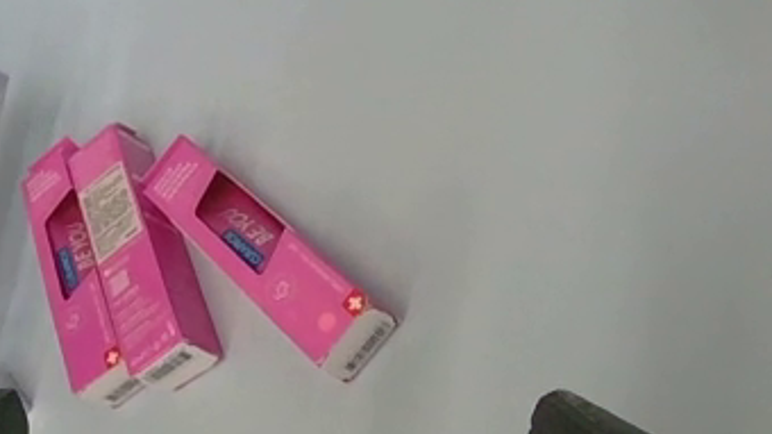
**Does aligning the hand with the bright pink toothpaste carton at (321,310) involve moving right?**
yes

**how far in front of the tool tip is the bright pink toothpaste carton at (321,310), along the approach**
About 16.2 cm.

